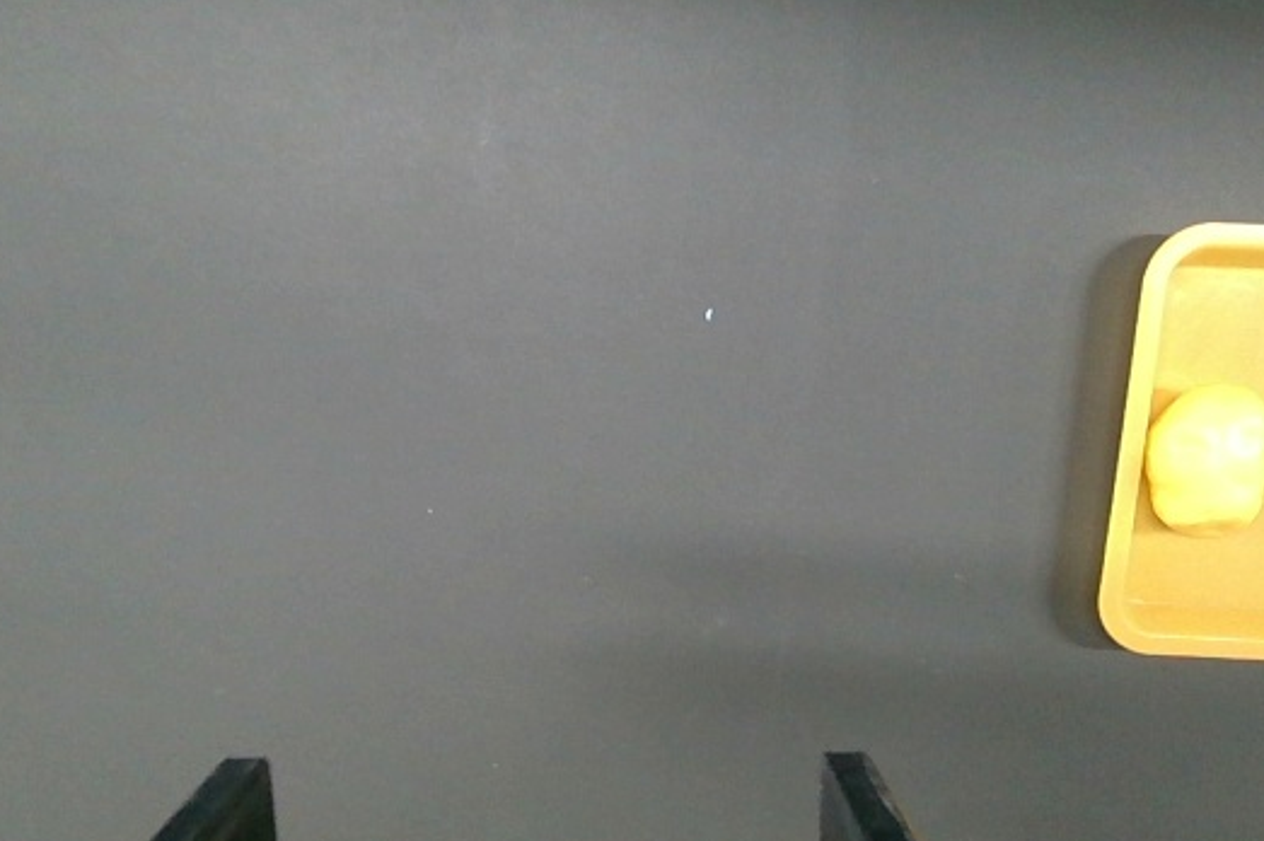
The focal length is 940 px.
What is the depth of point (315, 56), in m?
0.566
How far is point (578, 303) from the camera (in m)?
0.586
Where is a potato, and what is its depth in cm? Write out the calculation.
Position in the image: (1209, 460)
Opposite edges: (1209, 385), (1209, 530)
Size in pixels = 530 - 385 = 145 px
Actual size ~ 8.5 cm
Depth = focal length * actual size / size in pixels = 940 * 8.5 / 145 = 55.1 cm
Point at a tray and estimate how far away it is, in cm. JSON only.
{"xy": [1243, 617], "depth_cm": 60.0}
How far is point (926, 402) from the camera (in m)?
0.589
